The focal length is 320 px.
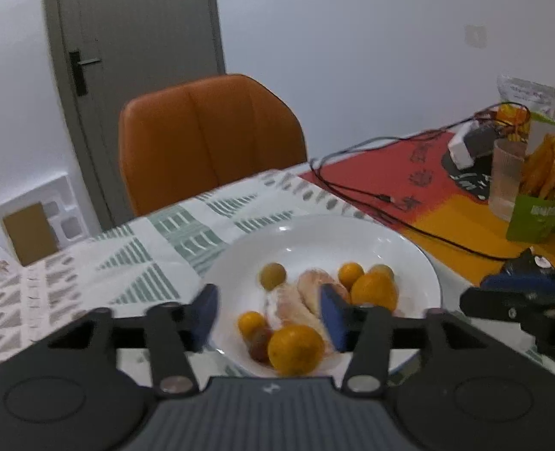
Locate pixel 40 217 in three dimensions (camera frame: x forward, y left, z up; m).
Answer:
(1.270, 1.177, 0.032)

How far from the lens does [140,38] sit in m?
1.274

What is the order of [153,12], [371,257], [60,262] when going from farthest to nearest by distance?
[153,12], [60,262], [371,257]

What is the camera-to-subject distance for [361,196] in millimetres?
461

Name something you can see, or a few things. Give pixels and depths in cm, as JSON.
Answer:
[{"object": "red-and-orange mat", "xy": [437, 203], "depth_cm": 43.1}, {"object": "patterned tablecloth", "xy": [171, 238], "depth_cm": 40.1}]

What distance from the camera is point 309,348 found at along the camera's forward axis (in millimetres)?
197

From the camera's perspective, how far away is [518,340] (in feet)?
0.692

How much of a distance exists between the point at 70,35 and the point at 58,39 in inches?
2.41

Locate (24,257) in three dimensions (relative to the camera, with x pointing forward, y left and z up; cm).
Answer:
(126.2, 129.8, -17.8)

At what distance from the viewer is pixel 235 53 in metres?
1.458

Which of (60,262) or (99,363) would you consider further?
(60,262)

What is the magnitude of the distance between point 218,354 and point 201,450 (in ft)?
0.725

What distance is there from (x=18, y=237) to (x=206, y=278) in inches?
61.12

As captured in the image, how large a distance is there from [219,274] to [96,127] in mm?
1435

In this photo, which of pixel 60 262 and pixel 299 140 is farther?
pixel 299 140

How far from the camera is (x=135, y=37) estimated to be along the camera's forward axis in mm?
1254

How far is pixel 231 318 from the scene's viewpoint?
0.260 metres

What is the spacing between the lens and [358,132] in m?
1.033
